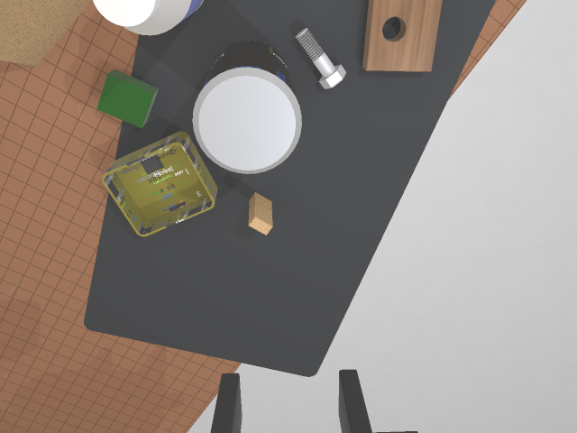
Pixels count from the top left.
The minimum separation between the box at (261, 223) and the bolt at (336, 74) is 0.111 m.
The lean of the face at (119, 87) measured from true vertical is 90°.
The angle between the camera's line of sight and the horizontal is 63°.
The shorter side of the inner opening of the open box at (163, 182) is 0.061 m.
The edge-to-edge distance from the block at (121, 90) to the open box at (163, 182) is 0.019 m.
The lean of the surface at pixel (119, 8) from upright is 90°.
